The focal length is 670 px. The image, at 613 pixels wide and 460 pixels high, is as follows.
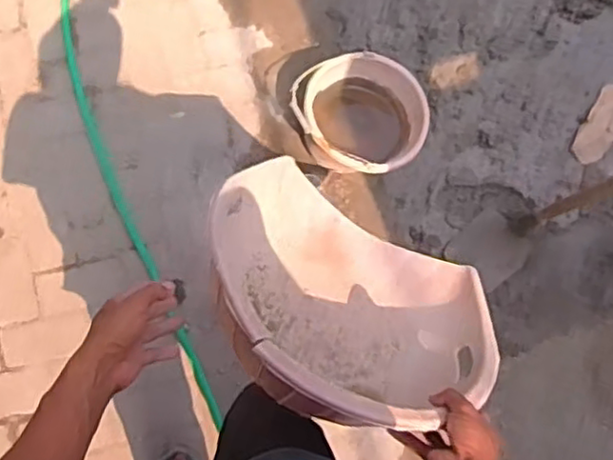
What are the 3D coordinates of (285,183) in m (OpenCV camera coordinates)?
(-0.035, -0.073, 1.046)

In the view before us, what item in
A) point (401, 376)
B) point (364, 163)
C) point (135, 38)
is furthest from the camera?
point (135, 38)

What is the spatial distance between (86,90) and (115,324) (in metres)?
1.19

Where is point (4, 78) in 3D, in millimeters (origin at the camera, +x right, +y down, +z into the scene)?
(-781, -392, 1662)

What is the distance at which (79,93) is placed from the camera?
1.67 metres

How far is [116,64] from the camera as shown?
1697 millimetres

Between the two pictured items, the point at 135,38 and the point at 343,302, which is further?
the point at 135,38

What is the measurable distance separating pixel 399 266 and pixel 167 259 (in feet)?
2.34

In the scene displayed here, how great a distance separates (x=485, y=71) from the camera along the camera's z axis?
191.3 centimetres

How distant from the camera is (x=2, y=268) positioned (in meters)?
1.53

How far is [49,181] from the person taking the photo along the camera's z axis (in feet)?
5.25

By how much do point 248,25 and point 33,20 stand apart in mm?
570

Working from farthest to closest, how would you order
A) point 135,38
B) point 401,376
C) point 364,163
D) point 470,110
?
point 470,110 > point 135,38 > point 364,163 > point 401,376

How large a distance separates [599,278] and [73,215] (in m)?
1.41

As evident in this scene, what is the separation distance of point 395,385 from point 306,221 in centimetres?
28.9

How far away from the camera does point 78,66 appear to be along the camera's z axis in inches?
66.04

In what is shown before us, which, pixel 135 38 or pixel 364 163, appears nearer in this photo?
pixel 364 163

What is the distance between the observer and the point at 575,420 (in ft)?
5.57

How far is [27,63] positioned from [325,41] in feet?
2.58

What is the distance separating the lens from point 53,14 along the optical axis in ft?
5.63

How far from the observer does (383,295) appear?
40.99 inches

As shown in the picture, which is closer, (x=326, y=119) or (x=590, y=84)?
(x=326, y=119)

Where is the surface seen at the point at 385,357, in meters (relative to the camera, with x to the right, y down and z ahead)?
(0.111, 0.182, 0.961)
